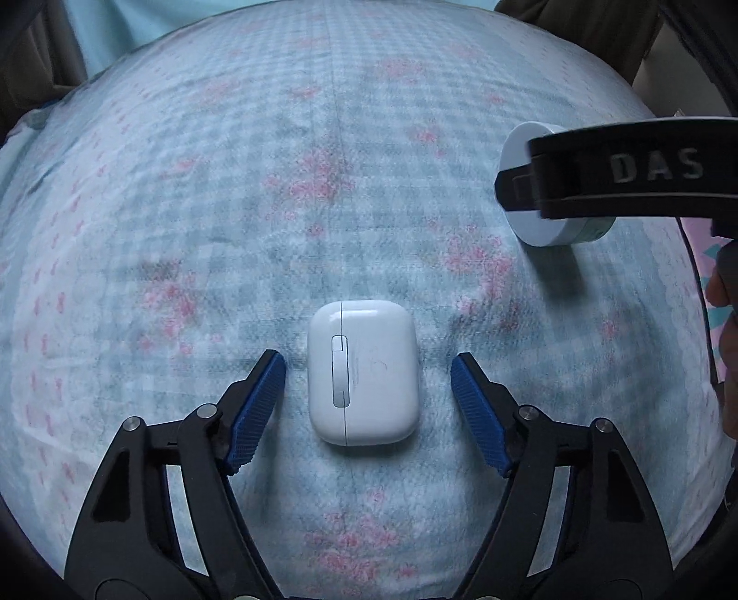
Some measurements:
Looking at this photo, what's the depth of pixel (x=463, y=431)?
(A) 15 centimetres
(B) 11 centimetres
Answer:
(B)
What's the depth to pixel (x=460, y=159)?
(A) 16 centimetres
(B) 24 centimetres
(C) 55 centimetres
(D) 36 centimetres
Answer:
(A)
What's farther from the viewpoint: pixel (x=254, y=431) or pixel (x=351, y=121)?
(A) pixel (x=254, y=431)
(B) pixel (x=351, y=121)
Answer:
(B)
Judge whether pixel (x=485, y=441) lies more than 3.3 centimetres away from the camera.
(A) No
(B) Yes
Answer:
(B)
